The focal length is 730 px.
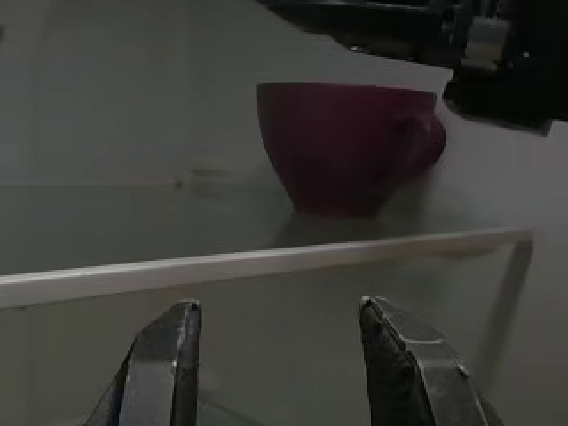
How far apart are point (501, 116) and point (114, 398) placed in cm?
16.0

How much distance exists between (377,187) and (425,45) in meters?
0.17

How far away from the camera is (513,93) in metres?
0.20

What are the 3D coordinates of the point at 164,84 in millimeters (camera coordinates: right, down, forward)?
(-88, -94, 528)

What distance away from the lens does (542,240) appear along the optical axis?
0.38 metres

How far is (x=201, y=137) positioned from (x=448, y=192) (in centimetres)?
20.0

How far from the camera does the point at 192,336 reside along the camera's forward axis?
9.7 centimetres

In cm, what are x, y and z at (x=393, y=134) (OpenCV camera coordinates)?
(5.2, -3.8, 35.6)

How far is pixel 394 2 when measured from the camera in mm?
208

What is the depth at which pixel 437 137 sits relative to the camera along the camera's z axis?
15.88 inches

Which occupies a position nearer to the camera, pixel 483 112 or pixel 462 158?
pixel 483 112

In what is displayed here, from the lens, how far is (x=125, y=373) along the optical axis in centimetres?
8.5

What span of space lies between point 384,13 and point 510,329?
9.48 inches

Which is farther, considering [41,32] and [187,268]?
[41,32]

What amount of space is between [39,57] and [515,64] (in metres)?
0.34

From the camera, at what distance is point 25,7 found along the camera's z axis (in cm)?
44.0

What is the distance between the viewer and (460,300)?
0.42m

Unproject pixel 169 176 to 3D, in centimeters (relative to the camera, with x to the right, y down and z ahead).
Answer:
(-8.6, -2.7, 54.0)

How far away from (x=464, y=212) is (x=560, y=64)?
0.22 meters

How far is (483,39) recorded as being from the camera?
0.654 ft
